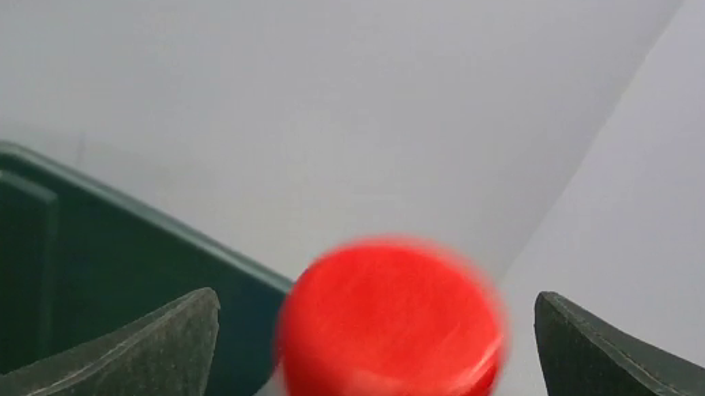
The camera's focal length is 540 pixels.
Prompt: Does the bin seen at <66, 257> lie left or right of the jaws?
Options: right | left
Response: left

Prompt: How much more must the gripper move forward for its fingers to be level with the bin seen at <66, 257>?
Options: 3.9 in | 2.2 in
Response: 3.9 in

